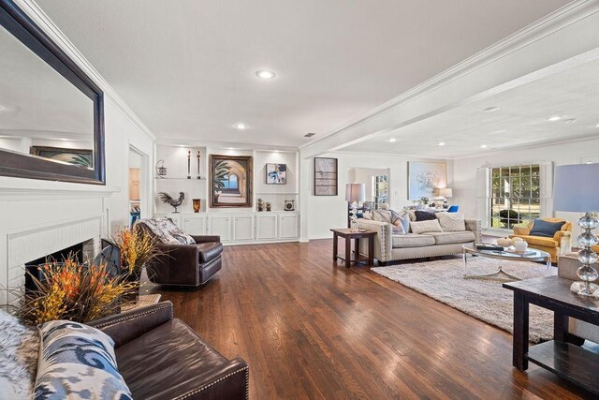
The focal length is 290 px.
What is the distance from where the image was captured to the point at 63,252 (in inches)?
99.8

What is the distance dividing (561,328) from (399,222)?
10.1ft

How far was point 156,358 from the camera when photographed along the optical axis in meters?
1.40

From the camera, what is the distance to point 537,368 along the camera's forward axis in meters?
2.00

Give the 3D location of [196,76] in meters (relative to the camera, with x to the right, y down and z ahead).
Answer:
(-1.06, -1.27, 2.96)

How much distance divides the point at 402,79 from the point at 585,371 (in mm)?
2693

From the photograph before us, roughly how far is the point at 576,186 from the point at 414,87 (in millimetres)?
1845

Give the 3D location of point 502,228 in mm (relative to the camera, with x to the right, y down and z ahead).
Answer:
(5754, 797, 8156)

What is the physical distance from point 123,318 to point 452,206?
9.12m

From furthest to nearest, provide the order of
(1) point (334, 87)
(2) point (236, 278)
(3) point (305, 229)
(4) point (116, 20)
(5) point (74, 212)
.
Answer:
(3) point (305, 229) → (2) point (236, 278) → (1) point (334, 87) → (5) point (74, 212) → (4) point (116, 20)

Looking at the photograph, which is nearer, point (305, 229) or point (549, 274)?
point (549, 274)

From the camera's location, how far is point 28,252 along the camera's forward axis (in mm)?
1796

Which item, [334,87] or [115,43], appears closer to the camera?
[115,43]

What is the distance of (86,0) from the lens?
184cm

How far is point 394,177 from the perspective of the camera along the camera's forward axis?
345 inches

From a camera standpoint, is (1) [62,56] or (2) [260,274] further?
(2) [260,274]

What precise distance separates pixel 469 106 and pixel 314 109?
7.23 feet

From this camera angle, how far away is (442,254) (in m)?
5.21

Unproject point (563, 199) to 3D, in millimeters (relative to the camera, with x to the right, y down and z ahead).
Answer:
(1765, -6, 1917)

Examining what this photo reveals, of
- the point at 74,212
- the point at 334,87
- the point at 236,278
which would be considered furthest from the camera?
the point at 236,278

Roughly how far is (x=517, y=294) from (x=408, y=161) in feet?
24.3

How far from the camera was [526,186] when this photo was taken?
751 cm

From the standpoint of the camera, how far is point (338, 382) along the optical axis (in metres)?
1.86
